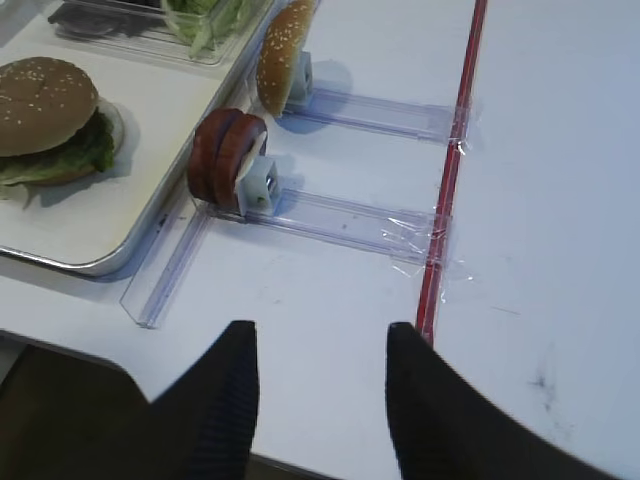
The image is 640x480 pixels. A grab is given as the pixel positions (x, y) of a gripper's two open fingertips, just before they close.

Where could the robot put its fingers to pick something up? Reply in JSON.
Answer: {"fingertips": [[169, 177], [288, 154]]}

